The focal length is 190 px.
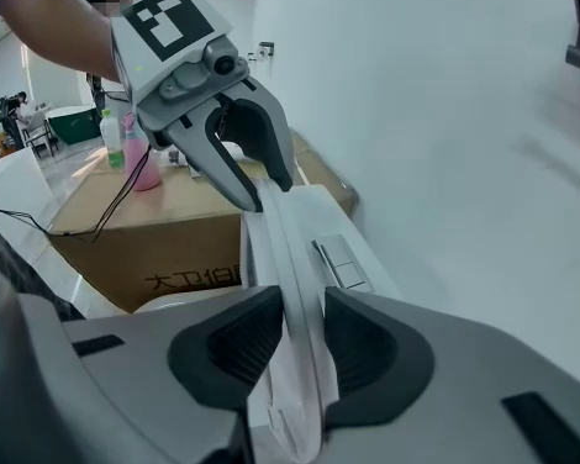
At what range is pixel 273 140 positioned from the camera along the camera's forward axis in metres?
0.159

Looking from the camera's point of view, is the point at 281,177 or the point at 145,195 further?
the point at 145,195

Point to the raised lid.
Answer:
(290, 252)

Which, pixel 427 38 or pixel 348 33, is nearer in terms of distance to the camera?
pixel 427 38

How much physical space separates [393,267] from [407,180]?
19.0cm

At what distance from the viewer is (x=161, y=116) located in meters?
0.107

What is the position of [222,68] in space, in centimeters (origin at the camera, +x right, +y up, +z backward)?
(-5.6, 12.4, -10.8)

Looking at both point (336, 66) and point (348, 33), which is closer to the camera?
point (348, 33)

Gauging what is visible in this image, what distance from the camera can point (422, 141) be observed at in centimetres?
24.1

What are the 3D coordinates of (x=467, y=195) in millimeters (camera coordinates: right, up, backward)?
(249, 40, -195)

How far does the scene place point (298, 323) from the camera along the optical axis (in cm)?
10.9

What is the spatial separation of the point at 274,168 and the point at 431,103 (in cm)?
27.7

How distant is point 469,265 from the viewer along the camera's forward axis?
21.0 centimetres

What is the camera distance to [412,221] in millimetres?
304

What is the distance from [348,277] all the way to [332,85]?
549 mm

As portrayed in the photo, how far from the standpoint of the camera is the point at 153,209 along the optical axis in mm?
393

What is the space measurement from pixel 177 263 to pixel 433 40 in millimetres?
713

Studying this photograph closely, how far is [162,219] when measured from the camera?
1.228ft
